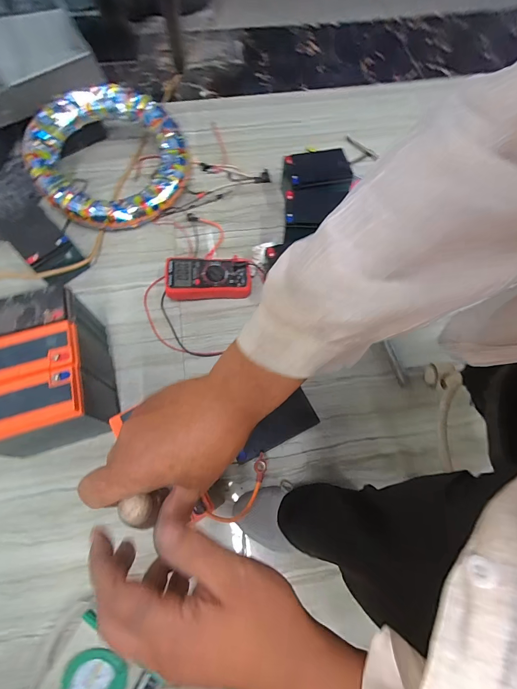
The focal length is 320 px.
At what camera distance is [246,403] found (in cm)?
22.0

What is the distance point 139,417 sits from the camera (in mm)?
229

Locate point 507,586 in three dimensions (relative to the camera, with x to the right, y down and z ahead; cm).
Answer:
(11.0, 10.7, 14.3)

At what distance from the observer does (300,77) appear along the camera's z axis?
1.106m

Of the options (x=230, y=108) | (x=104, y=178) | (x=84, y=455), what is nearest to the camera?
(x=84, y=455)

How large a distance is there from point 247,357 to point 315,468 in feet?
1.554

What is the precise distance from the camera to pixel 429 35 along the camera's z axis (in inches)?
46.68

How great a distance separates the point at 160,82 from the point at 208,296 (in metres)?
0.929

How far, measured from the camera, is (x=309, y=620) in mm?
204

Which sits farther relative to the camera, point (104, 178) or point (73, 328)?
point (104, 178)

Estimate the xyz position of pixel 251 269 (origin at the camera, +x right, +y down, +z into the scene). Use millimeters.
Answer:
(-17, -178, 760)

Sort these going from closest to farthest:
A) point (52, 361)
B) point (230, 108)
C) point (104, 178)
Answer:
point (52, 361) < point (104, 178) < point (230, 108)

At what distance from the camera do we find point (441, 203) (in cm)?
17.6

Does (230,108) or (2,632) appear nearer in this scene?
(2,632)

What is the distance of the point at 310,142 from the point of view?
972 millimetres

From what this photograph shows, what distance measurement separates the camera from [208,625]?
180 millimetres

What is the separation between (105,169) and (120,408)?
730 mm

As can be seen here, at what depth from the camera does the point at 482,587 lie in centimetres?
14.7

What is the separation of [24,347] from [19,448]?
20.6 centimetres

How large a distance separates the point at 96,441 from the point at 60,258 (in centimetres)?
40.2

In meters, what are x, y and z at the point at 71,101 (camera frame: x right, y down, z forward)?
(-0.489, -0.634, 0.831)

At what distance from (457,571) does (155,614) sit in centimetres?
16.1

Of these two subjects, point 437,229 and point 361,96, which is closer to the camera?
point 437,229
